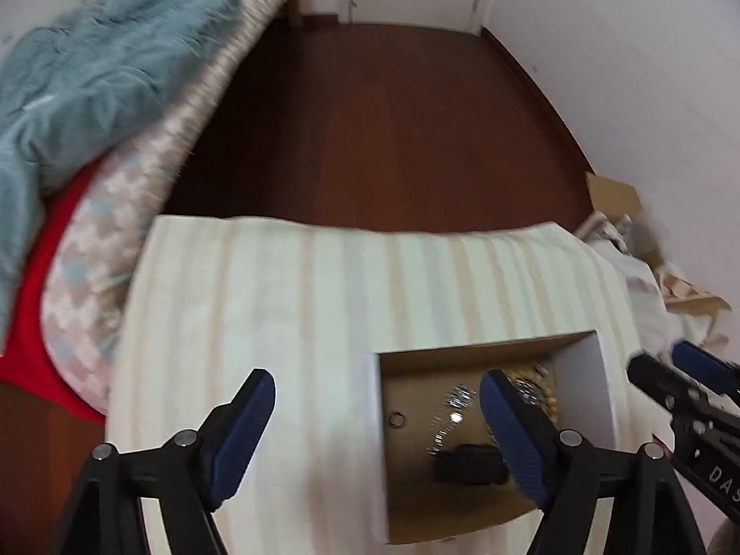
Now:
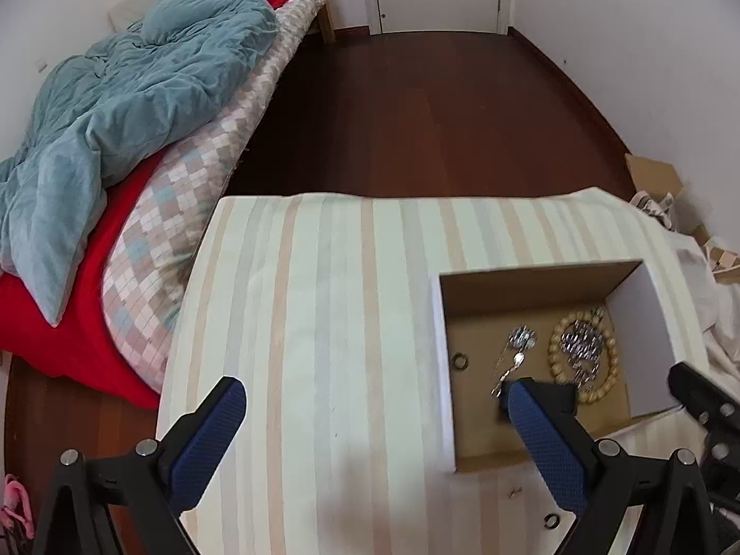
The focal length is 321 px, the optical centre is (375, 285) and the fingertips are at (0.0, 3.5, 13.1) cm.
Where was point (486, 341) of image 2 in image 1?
[424, 399]
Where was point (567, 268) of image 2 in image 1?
[513, 342]
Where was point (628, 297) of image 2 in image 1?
[575, 361]
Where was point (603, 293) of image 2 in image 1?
[549, 350]
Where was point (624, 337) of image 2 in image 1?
[566, 399]
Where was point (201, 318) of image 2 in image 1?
[138, 355]
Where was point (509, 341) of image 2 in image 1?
[447, 399]
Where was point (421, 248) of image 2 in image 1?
[362, 296]
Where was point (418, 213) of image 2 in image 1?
[361, 254]
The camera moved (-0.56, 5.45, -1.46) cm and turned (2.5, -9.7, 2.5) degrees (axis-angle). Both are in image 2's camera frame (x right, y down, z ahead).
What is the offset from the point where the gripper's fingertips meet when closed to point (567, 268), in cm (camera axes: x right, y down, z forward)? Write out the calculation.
Same point in image 1: (513, 342)
Lens distortion: too large to triangulate
Estimated depth ≈ 19.4 cm
Right of the camera ≈ 13.3 cm
Down from the camera ≈ -1.2 cm
Offset = (right, down, depth) - fingertips = (13.3, -1.2, 19.4) - (0.0, 3.5, 13.1) = (13.3, -4.7, 6.3) cm
Would closing now pinch that exact spot? no
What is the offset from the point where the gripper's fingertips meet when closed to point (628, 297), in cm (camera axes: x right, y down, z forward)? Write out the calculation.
Same point in image 1: (575, 361)
Lens distortion: too large to triangulate
Estimated depth ≈ 20.7 cm
Right of the camera ≈ 21.2 cm
Down from the camera ≈ 1.0 cm
Offset = (right, down, depth) - fingertips = (21.2, 1.0, 20.7) - (0.0, 3.5, 13.1) = (21.2, -2.5, 7.6) cm
Would closing now pinch that exact spot? no
